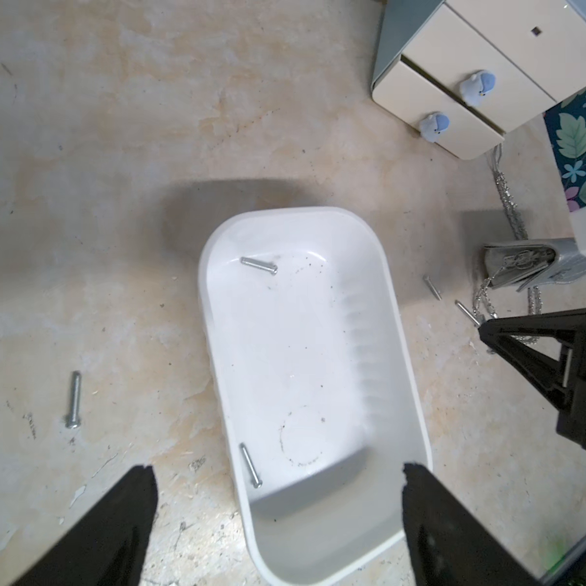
the screw near (73, 422) lateral side vs the fingertips: left
jaw tips to the screw near (73, 422) forward along the approach axis: 100 mm
